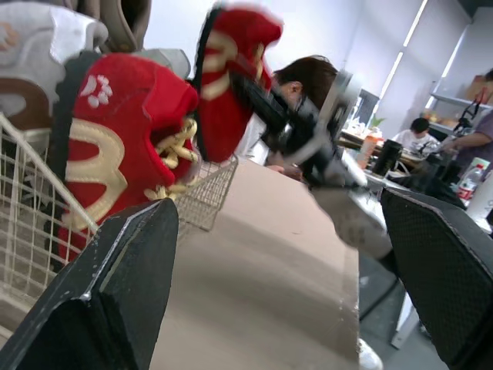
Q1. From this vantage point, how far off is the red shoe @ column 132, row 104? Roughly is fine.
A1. Maybe 15cm.

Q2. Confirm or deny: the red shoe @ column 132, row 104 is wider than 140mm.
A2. no

